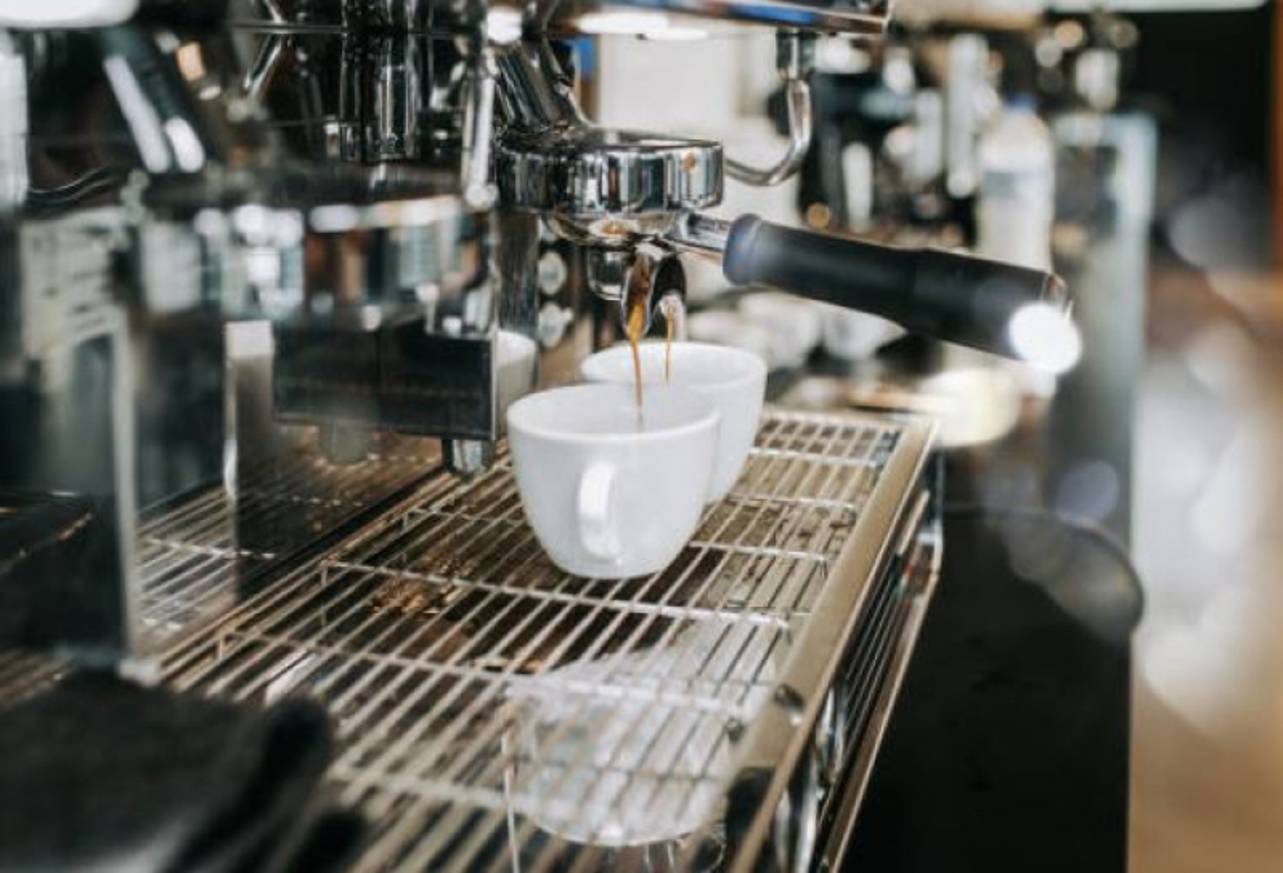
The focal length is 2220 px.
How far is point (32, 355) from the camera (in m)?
0.58
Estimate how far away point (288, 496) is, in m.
0.73
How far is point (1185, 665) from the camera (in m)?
1.64
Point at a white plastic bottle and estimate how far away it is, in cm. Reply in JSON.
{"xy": [1017, 188], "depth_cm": 217.4}
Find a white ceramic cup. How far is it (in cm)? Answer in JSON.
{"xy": [612, 474], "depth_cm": 67.0}
